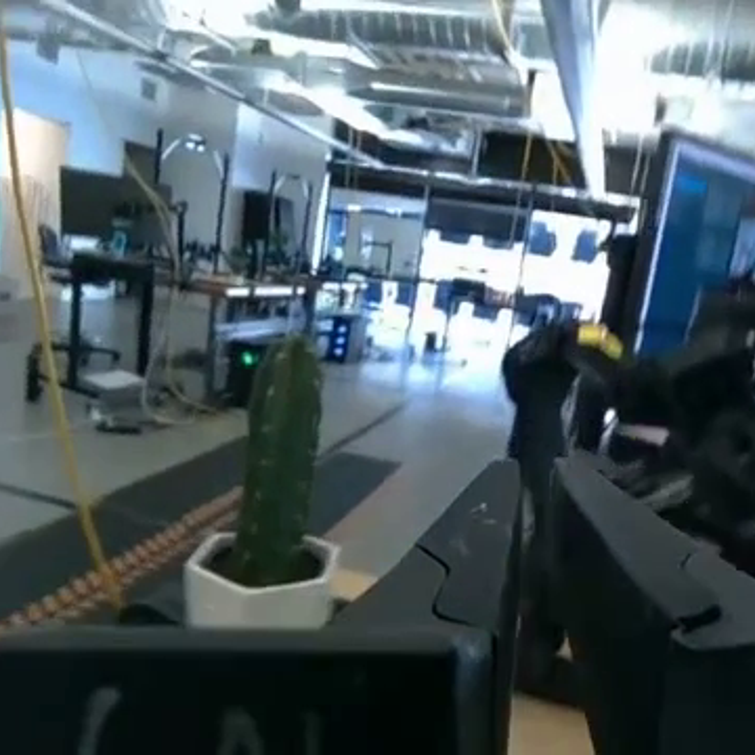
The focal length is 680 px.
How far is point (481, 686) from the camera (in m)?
0.04
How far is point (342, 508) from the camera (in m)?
3.34
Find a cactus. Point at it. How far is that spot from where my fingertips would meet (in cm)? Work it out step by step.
Where the fingertips would meet: pixel (535, 502), depth ≈ 11.0 cm
Cactus: pixel (288, 380), depth ≈ 60.7 cm
Forward = object depth − fingertip depth = 60.7 − 11.0 = 49.7 cm
Right of the fingertips ≈ -17.5 cm
Down from the fingertips ≈ -2.2 cm
Total distance = √(forward² + right² + down²) = √(49.7² + (-17.5)² + (-2.2)²) = 52.7 cm
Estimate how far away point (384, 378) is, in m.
5.78
